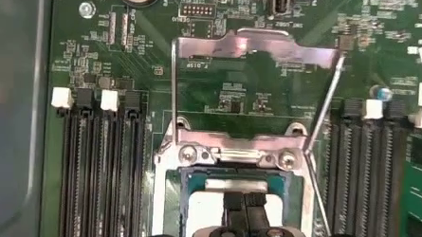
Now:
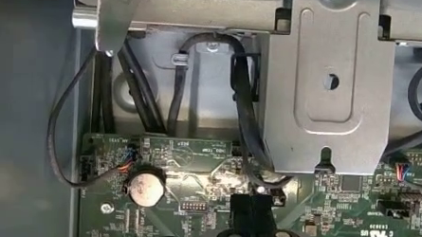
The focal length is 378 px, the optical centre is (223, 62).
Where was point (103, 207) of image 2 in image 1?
[83, 7]
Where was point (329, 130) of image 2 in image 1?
out of view
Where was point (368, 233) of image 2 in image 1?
[417, 51]
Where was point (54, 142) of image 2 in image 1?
out of view
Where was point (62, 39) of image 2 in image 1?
out of view
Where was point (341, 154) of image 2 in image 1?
out of view
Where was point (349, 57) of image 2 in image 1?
out of view
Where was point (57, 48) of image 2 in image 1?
out of view
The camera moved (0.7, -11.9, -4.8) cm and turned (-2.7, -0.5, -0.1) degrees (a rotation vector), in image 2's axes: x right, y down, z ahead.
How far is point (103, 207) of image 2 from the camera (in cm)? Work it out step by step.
Same point in image 1: (83, 7)
Lens distortion: small
Without the rotation = (83, 7) rotated by (2.7, 0.5, 0.1) degrees = (86, -11)
Disparity in y = -11 − 207 = -218 px
Pixels from centre = -11 − 62 = -73 px
Depth = (focal length × move down − pixels from centre × move ahead) ÷ disparity = (378 × (-11.9) − (-73) × (-4.8)) ÷ (-218) = (-4498.2 − 350.4) ÷ (-218) = -4848.6 ÷ (-218) = 22.2 cm
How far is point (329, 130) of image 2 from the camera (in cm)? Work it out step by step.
Same point in image 1: out of view, so can't triangulate
Estimated depth ≈ 14.2 cm
